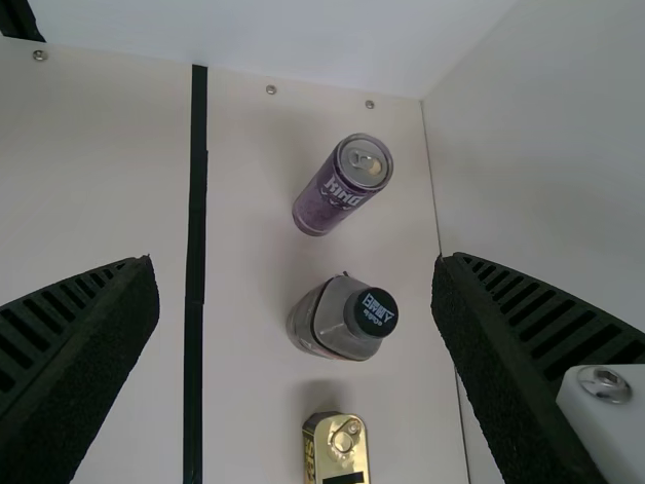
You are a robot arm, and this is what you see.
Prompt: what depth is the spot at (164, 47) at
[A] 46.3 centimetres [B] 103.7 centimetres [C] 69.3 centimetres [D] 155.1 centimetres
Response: [A] 46.3 centimetres

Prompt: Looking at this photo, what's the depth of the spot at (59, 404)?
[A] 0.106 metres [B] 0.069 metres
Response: [B] 0.069 metres

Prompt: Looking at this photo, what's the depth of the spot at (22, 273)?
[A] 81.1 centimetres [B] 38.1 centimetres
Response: [B] 38.1 centimetres

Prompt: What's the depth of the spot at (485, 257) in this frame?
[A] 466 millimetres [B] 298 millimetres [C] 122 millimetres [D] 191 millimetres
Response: [A] 466 millimetres

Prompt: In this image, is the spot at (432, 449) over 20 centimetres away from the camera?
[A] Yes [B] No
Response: [A] Yes

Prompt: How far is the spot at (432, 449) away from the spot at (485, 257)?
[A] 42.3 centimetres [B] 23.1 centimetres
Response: [B] 23.1 centimetres

